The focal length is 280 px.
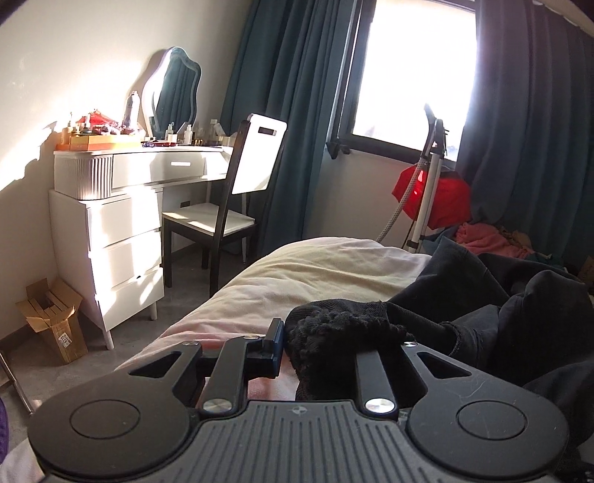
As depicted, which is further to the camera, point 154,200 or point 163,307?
point 163,307

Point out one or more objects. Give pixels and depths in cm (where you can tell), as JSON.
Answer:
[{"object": "white dresser", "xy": [123, 223], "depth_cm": 86.0}, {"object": "cardboard box", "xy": [56, 320]}, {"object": "waistband", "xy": [334, 334]}, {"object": "garment steamer", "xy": [431, 180], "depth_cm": 102.7}, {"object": "chair", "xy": [222, 211], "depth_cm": 118.5}]

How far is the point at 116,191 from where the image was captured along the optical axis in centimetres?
79.1

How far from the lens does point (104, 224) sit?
77.7cm

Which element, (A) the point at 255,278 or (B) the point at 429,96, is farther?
(B) the point at 429,96

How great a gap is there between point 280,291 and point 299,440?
1.090ft

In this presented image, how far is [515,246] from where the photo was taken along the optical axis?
44.53 inches

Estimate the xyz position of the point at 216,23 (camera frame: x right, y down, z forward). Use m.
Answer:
(-0.556, -1.613, 1.354)

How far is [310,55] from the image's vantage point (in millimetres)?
1472

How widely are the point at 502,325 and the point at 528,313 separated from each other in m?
0.040

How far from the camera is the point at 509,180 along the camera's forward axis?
3.851 ft

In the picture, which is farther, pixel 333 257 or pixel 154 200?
pixel 154 200

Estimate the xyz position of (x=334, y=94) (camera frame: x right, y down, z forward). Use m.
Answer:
(0.237, -1.016, 1.523)

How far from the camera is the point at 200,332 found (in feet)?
0.960

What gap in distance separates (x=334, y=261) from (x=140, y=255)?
2.807ft

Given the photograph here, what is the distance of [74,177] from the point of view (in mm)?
675

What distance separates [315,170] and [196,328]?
5.192 ft

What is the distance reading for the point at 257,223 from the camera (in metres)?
1.518
